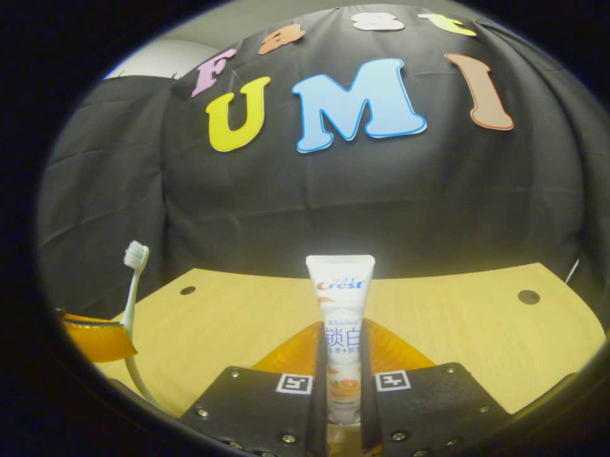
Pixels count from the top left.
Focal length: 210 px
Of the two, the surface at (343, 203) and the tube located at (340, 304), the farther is the surface at (343, 203).
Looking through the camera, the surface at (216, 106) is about 67.5 cm away.
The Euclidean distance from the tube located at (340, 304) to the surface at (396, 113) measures 52.0 cm.
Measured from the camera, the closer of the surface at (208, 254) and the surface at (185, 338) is the surface at (185, 338).
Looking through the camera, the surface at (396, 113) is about 40.4 cm away.
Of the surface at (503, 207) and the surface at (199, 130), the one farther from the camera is the surface at (199, 130).
